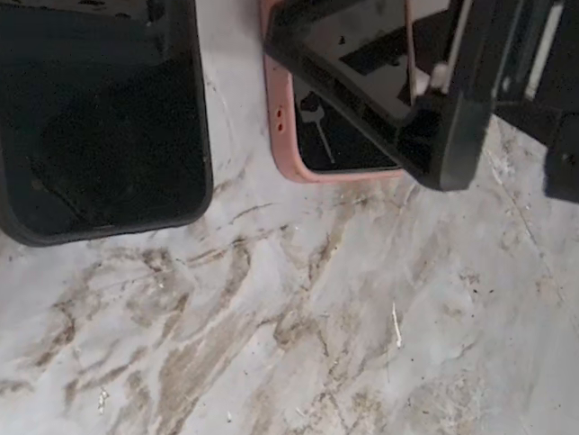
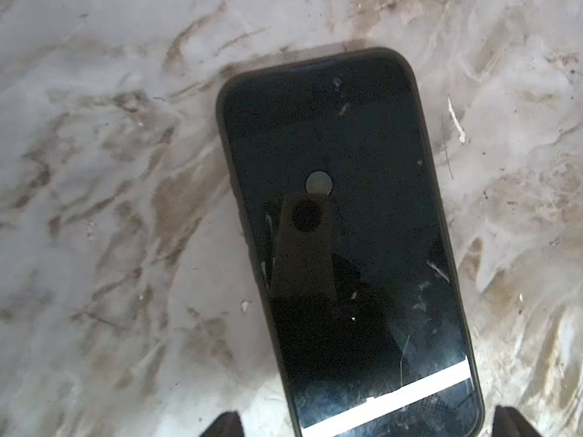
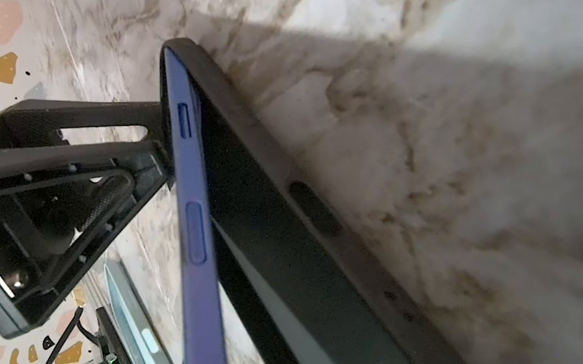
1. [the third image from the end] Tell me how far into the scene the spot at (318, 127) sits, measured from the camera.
around 241 millimetres
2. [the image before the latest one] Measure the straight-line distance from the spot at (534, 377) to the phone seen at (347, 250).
around 100 millimetres
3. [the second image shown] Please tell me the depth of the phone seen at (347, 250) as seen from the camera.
around 137 millimetres
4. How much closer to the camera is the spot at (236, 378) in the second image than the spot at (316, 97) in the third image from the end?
96 millimetres
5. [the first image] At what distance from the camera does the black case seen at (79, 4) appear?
around 167 millimetres
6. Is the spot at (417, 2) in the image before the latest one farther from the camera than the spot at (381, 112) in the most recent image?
yes
